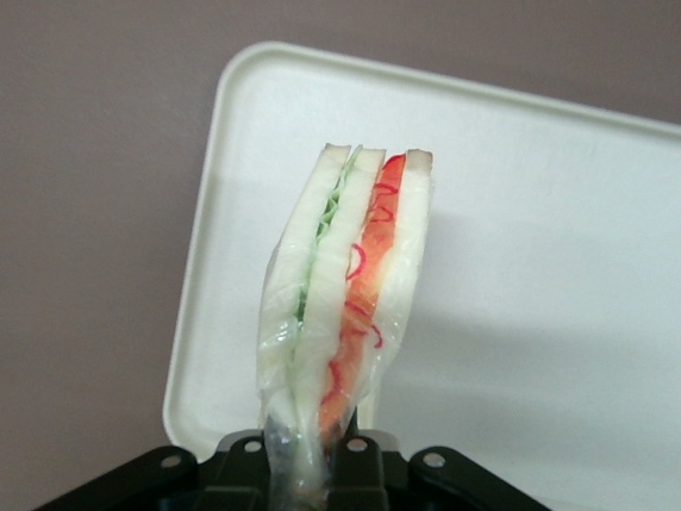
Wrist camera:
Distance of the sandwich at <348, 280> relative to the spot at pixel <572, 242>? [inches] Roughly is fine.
That's roughly 7 inches.
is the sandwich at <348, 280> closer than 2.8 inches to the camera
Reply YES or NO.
NO
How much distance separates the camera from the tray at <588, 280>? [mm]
It's 286 millimetres away.
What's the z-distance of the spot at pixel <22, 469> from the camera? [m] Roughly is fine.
It's about 0.31 metres away.
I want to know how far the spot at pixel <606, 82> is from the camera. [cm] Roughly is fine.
28 centimetres, roughly.
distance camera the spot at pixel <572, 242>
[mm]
That's 285 millimetres.
